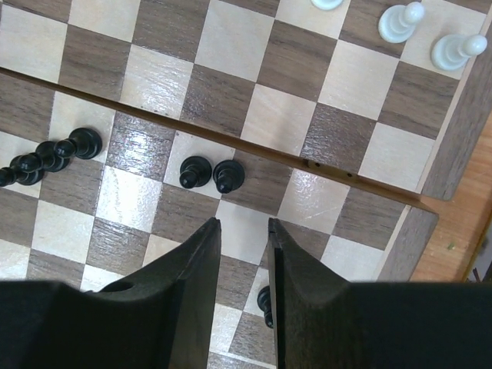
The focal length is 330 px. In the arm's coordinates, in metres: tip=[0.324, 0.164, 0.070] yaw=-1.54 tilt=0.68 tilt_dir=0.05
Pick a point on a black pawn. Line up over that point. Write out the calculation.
Black pawn: pixel (229, 169)
Going straight down, the gripper lands at: (246, 211)
Gap right in the picture ≈ -0.008 m
Gap up in the picture ≈ 0.023 m
Picture right, in the arm's axes = (cos(yaw), sin(yaw)) = (cos(-1.54), sin(-1.54)) = (0.031, -1.000)
Picture up, in the arm's axes = (-sin(yaw), cos(yaw)) = (1.000, 0.031)
Move = gap right * picture right + gap up * picture up = -0.008 * (0.031, -1.000) + 0.023 * (1.000, 0.031) = (0.023, 0.009) m
New position = tip + move = (0.324, 0.164) + (0.023, 0.009) = (0.347, 0.173) m
Length of the move = sqrt(0.023^2 + 0.009^2) = 0.025 m
Lined up before the move (within 0.02 m)? 0.025 >= 0.02, so no
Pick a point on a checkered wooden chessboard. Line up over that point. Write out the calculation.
Checkered wooden chessboard: pixel (277, 72)
Going straight down, the gripper lands at: (246, 211)
Gap right in the picture ≈ 0.014 m
Gap up in the picture ≈ 0.070 m
Picture right, in the arm's axes = (cos(yaw), sin(yaw)) = (cos(-1.54), sin(-1.54)) = (0.031, -1.000)
Picture up, in the arm's axes = (-sin(yaw), cos(yaw)) = (1.000, 0.031)
Move = gap right * picture right + gap up * picture up = 0.014 * (0.031, -1.000) + 0.070 * (1.000, 0.031) = (0.070, -0.012) m
New position = tip + move = (0.324, 0.164) + (0.070, -0.012) = (0.394, 0.152) m
Length of the move = sqrt(0.070^2 + (-0.012)^2) = 0.071 m
Lined up before the move (within 0.02 m)? 0.071 >= 0.02, so no
